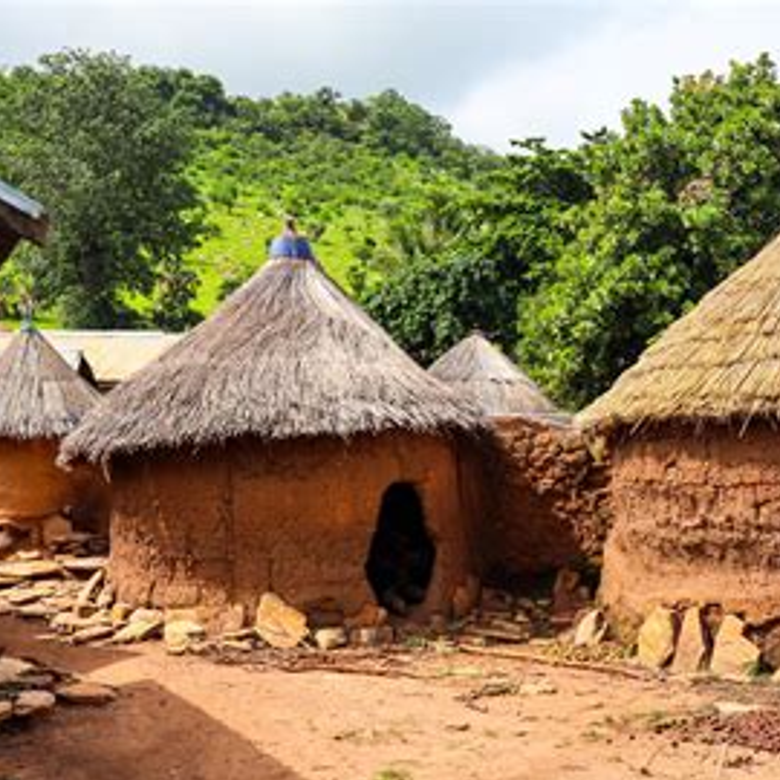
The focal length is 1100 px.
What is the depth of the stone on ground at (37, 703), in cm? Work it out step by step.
Opposite edges: (13, 703), (56, 703)
Real span ≈ 28.9 cm
Apparent span = 56 - 13 = 43 px
Distance from the camera = focal length × real span / apparent span = 1100 × 28.9 / 43 = 739.3 cm
